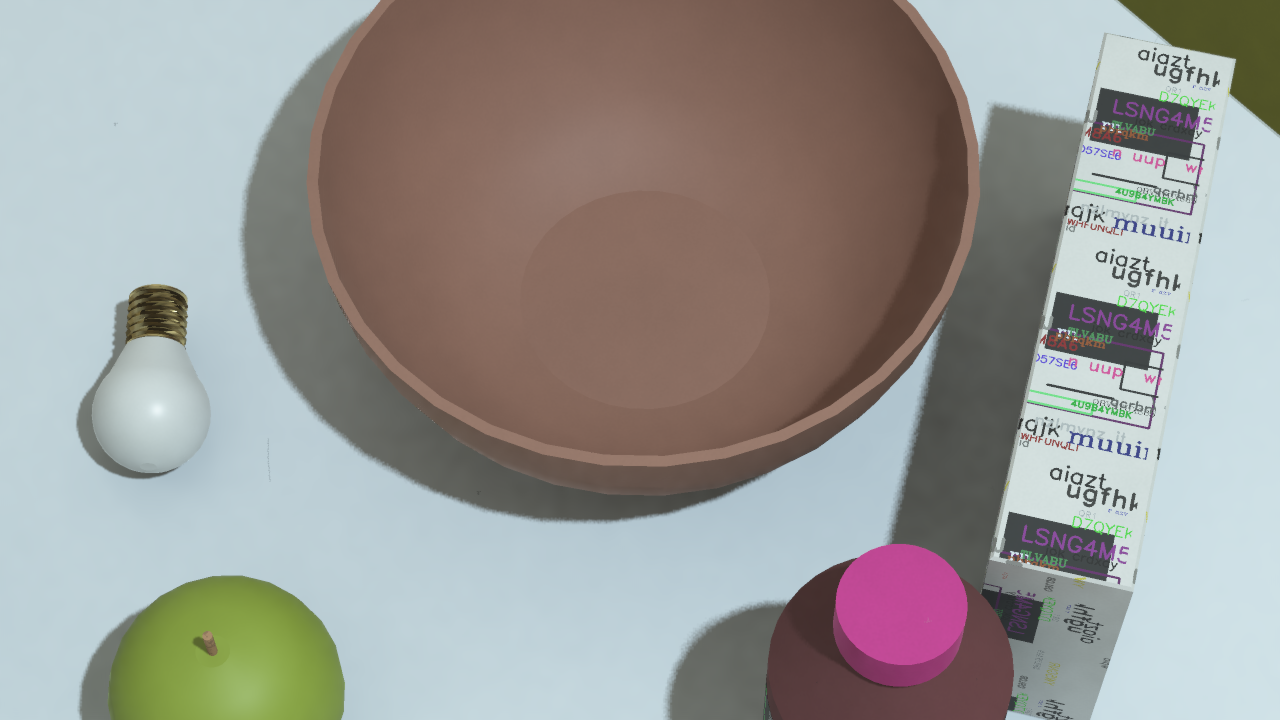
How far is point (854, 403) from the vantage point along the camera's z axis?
0.769 meters

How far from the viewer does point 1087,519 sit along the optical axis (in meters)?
0.734

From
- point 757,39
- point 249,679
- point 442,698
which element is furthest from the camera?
point 757,39

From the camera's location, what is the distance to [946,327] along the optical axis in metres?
0.864

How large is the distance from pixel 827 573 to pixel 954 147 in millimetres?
142

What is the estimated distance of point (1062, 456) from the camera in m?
0.742

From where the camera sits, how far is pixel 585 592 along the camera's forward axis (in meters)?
0.826

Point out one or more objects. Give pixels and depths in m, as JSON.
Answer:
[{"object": "bowl", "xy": [643, 223], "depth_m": 0.876}, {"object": "bulb", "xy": [152, 388], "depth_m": 0.820}]

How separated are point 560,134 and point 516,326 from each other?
61mm

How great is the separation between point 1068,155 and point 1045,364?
151 millimetres

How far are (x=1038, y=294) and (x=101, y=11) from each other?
0.294m

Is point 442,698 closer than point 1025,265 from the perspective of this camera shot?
Yes

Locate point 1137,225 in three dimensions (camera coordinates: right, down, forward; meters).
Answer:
(0.127, -0.034, 0.773)

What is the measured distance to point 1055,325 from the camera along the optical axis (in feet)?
2.492

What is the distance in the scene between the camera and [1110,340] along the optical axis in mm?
757

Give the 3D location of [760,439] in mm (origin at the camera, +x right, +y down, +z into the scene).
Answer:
(30, 20, 762)

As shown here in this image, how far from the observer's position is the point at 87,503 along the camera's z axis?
33.07 inches

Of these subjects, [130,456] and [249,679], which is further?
[130,456]
